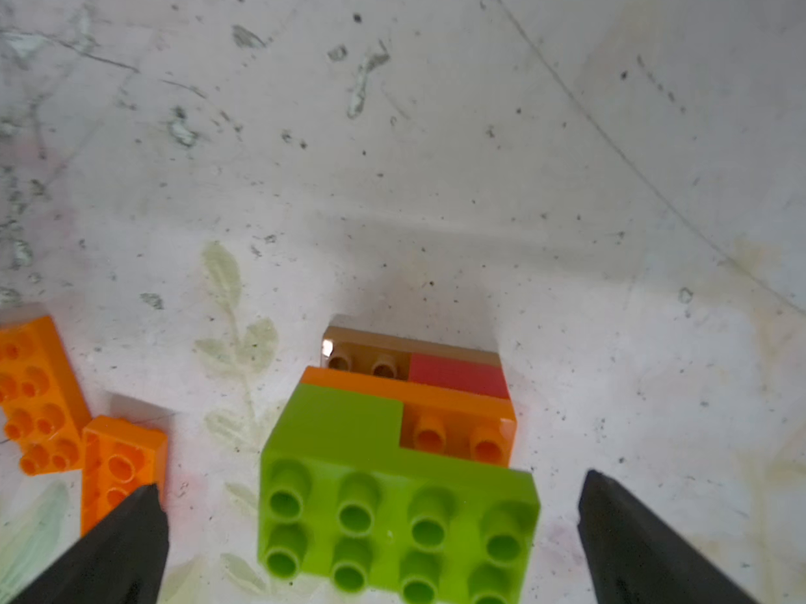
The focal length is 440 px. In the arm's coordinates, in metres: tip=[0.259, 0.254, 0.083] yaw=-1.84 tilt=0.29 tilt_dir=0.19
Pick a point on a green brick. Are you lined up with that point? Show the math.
Green brick: at (416, 524)
Going straight down, the gripper lands at: (373, 503)
Error right in the image ≈ 0.010 m
Error up in the image ≈ -0.005 m
Image right, in the arm's axes = (cos(yaw), sin(yaw)) = (cos(-1.84), sin(-1.84)) = (-0.266, -0.964)
Image up, in the arm's axes = (-sin(yaw), cos(yaw)) = (0.964, -0.266)
Move = error right * image right + error up * image up = 0.010 * (-0.266, -0.964) + (-0.005) * (0.964, -0.266) = (-0.007, -0.008) m
New position = tip + move = (0.259, 0.254) + (-0.007, -0.008) = (0.252, 0.246) m
Distance to move = sqrt((-0.007)^2 + (-0.008)^2) = 0.011 m
Lined up (within 0.02 m)? 0.011 < 0.02, so yes
